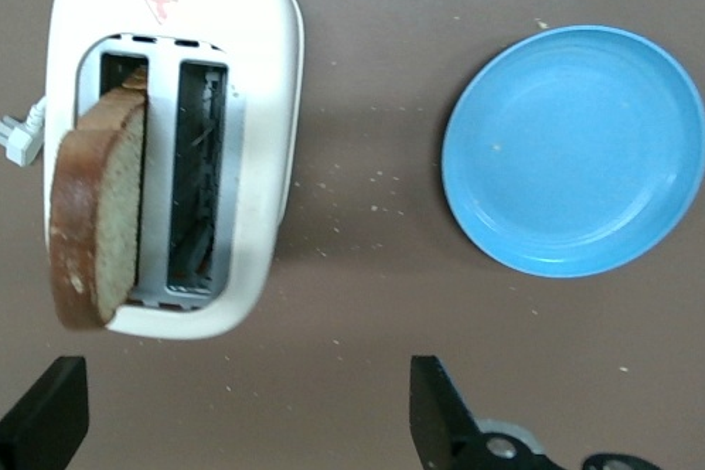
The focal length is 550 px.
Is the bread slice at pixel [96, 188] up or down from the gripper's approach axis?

Up

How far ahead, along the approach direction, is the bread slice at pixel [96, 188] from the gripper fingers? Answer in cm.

6.3 cm

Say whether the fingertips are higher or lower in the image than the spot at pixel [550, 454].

Higher

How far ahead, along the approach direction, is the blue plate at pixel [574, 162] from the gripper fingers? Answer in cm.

27.7 cm

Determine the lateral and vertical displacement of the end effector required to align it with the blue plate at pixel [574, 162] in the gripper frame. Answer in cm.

Right by 24.1 cm, up by 3.7 cm

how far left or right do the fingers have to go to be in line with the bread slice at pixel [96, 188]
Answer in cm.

Left by 6.6 cm

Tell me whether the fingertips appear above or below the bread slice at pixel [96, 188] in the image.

Below

